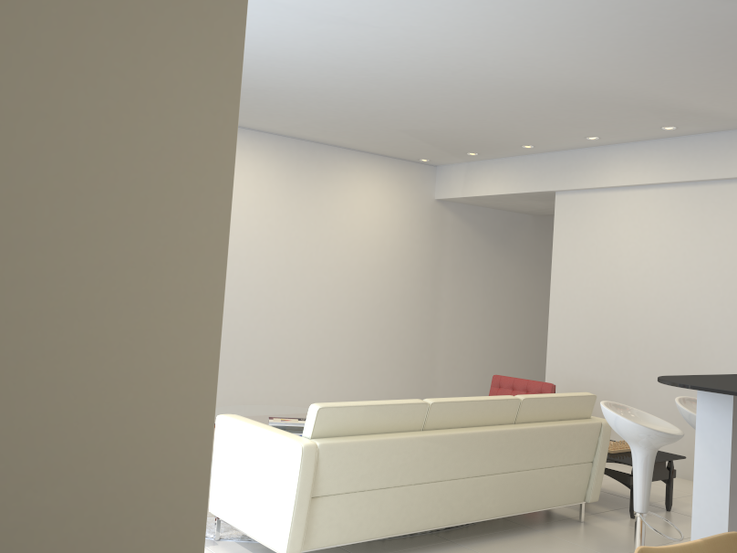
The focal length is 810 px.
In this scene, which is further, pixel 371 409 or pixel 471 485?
pixel 471 485

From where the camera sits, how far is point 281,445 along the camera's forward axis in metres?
4.32

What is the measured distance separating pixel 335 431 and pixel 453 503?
1.02 metres

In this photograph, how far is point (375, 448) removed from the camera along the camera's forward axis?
4442mm

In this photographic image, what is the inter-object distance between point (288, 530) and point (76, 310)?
2.58 meters

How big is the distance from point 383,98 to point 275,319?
3122 mm

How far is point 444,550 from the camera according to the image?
495 centimetres

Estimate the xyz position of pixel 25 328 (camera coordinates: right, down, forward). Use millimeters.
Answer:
(-785, 119, 1891)

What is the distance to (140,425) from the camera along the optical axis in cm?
206

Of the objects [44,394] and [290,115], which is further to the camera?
[290,115]

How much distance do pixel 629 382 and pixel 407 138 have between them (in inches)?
134

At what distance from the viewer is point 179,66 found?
2089mm

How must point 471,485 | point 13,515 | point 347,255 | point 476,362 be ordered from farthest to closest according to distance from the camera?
1. point 476,362
2. point 347,255
3. point 471,485
4. point 13,515

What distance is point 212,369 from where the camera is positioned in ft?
7.12

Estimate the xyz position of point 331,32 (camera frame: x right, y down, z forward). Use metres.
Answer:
(-0.24, -1.59, 5.21)

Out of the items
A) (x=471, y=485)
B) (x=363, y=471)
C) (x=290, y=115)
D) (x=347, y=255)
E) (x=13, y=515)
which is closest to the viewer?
(x=13, y=515)

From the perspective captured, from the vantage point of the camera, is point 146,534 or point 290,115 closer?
point 146,534

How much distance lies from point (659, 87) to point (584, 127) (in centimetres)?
155

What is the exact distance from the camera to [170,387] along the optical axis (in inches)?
82.8

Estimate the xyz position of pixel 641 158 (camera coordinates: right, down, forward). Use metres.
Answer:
(2.71, -1.17, 7.86)

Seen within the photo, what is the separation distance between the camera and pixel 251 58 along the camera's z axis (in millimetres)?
5978

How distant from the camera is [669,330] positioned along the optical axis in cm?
761

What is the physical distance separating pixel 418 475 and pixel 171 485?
2754 mm
